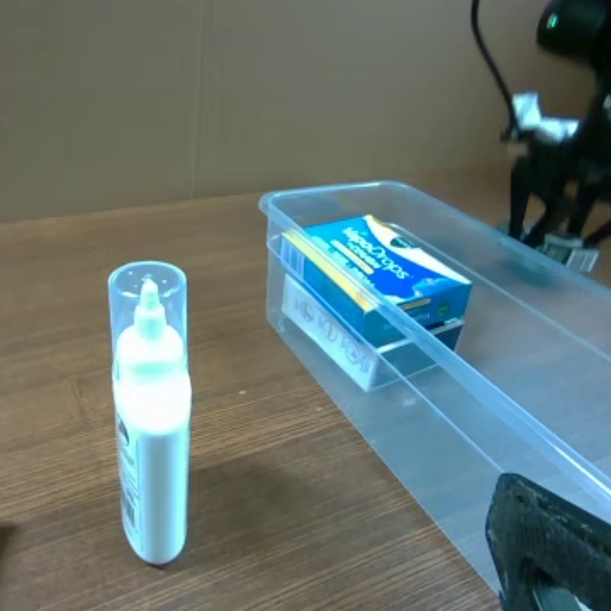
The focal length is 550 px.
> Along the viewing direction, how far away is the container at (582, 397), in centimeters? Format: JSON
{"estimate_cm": 33}
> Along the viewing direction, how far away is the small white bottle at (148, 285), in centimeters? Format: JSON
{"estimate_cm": 20}
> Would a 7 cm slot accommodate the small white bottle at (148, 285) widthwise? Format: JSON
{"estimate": true}
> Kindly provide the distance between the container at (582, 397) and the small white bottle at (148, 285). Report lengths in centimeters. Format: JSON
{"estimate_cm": 28}
